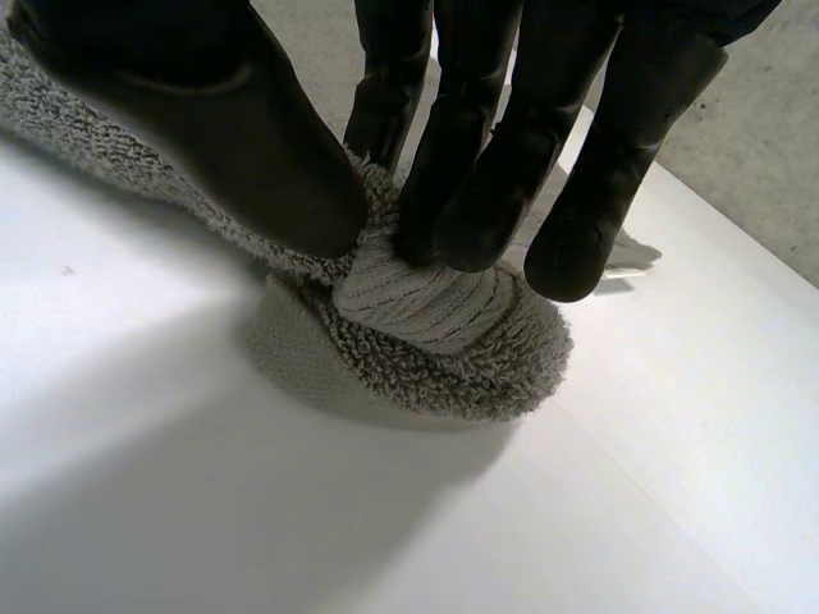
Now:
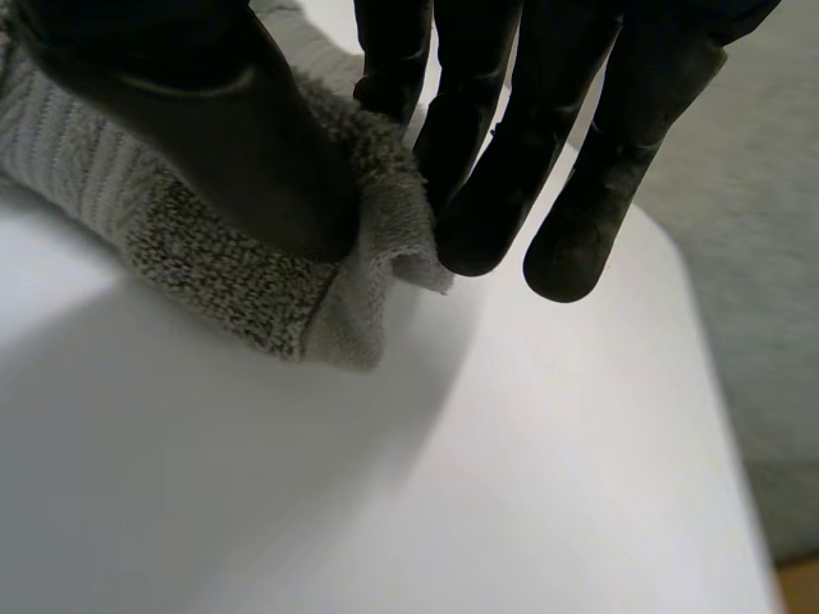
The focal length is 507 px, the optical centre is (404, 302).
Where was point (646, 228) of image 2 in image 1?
out of view
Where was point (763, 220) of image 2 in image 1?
out of view
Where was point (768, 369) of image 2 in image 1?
out of view
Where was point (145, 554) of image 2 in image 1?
out of view
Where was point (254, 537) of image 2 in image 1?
out of view
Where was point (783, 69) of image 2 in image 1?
out of view
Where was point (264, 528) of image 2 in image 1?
out of view
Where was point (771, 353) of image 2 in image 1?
out of view
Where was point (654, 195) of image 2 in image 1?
out of view
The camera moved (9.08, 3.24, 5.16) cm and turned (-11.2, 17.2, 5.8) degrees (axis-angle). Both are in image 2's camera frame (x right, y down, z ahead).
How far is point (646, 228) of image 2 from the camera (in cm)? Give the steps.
In image 1: out of view, so can't triangulate
Depth by eye ≈ 61.5 cm
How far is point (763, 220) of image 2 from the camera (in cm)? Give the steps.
In image 1: out of view, so can't triangulate
Depth by eye ≈ 59.2 cm
